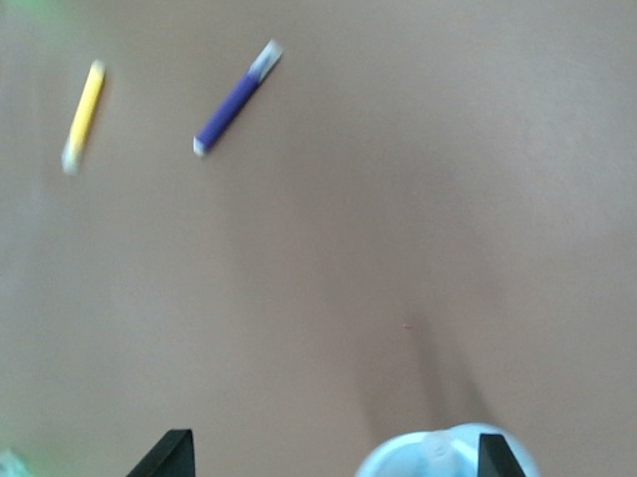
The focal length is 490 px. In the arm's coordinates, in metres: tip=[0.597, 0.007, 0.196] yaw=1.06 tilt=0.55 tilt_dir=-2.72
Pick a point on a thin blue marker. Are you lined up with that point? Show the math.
Thin blue marker: at (262, 65)
Spot straight below the gripper: (480, 402)
Gap right in the image ≈ -0.196 m
Gap up in the image ≈ 0.320 m
Image right, in the arm's axes = (cos(yaw), sin(yaw)) = (cos(1.06), sin(1.06)) = (0.489, 0.872)
Image up, in the arm's axes = (-sin(yaw), cos(yaw)) = (-0.872, 0.489)
Move = gap right × image right + gap up × image up = -0.196 × (0.489, 0.872) + 0.320 × (-0.872, 0.489) = (-0.375, -0.014) m
New position = tip + move = (0.597, 0.007) + (-0.375, -0.014) = (0.222, -0.007) m
Distance to move = √((-0.375)² + (-0.014)²) = 0.375 m
Lined up (within 0.02 m)? 0.375 ≥ 0.02, so no
